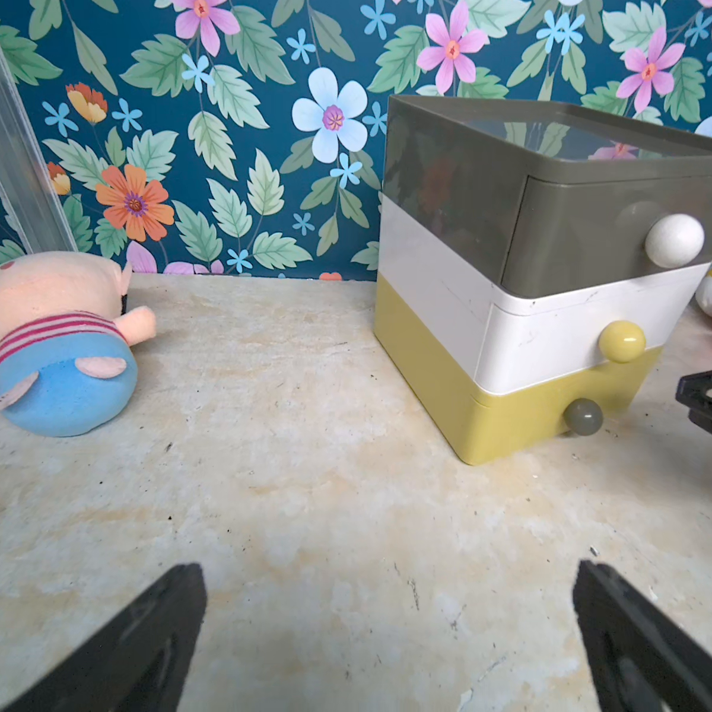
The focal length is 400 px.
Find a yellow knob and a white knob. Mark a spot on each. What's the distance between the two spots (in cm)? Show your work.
Yellow knob: at (621, 342), depth ≈ 27.1 cm
White knob: at (674, 239), depth ≈ 22.6 cm
Difference across the image ≈ 5.3 cm
Depth difference = 27.1 - 22.6 = 4.5 cm
Straight-line distance = sqrt(difference across the image^2 + depth difference^2) = sqrt(5.3^2 + 4.5^2) = 7.0 cm
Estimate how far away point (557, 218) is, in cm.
20.6
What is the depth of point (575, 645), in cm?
23.1
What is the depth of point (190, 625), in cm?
9.0
